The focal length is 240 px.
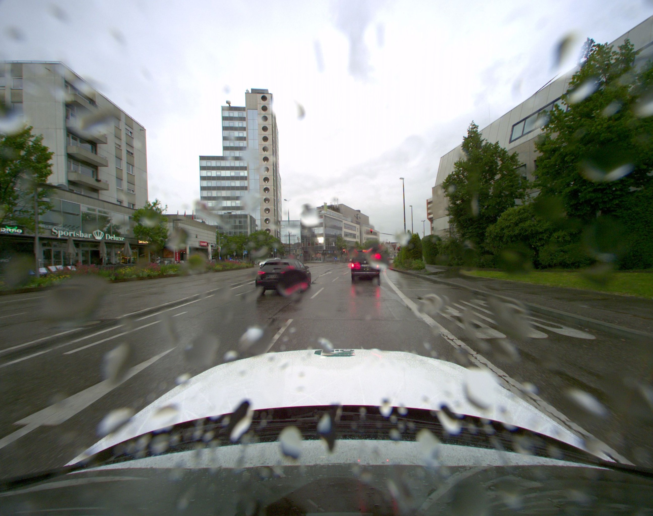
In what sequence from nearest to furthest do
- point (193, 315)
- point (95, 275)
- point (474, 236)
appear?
point (193, 315)
point (95, 275)
point (474, 236)

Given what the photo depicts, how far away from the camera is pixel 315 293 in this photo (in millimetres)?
10141

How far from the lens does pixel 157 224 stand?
29.4m

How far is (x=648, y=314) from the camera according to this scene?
18.1ft

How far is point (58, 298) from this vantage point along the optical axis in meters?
9.68

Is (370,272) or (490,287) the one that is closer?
(490,287)

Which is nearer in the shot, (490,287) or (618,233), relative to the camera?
(490,287)

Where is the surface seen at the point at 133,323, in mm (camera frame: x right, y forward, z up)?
(-4606, 5710, -1545)

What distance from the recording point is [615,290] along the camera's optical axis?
8.20 meters

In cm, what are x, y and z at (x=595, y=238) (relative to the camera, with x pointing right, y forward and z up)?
(1523, 1407, 100)

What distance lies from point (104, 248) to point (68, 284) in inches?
491

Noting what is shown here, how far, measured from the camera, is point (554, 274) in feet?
38.9

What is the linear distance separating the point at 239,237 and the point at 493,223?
7284 cm

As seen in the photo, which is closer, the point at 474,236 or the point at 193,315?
the point at 193,315

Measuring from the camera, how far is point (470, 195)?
64.6 feet

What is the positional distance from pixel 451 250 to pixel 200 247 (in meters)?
40.2

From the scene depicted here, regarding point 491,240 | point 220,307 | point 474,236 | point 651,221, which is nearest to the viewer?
point 220,307

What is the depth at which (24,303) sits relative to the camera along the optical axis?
8440mm

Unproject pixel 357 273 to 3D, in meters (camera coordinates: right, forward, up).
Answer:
(1.65, 15.49, -1.07)

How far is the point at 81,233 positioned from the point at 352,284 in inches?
1077

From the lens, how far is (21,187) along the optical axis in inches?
763

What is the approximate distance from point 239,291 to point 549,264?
1953 centimetres

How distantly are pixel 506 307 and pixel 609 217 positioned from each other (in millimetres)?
12353
